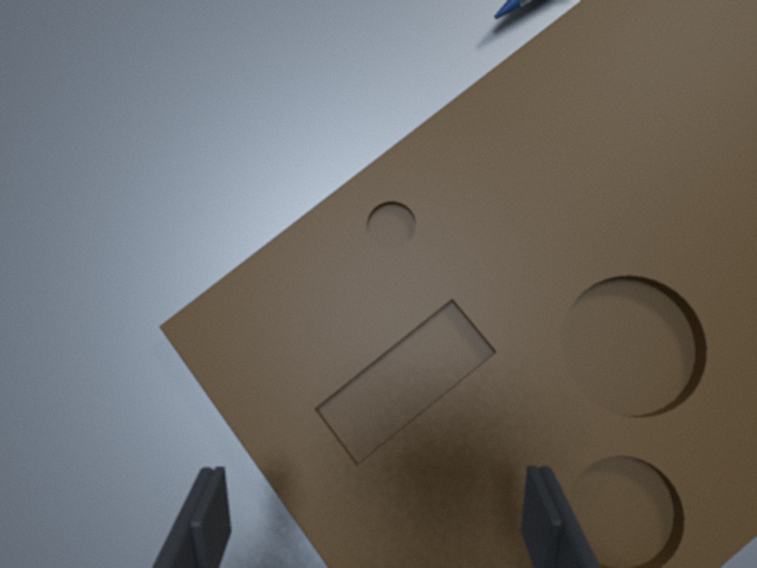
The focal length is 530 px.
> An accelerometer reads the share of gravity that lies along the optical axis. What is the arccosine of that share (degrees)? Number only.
10
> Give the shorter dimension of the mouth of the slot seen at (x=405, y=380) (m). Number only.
0.019
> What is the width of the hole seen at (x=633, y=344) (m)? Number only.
0.039
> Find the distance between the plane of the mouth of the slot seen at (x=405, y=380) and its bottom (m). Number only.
0.004
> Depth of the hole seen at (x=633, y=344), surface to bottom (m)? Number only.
0.006
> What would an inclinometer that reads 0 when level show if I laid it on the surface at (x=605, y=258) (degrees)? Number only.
0
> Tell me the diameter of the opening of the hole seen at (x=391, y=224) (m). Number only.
0.015
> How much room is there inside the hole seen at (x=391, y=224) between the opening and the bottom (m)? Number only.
0.003
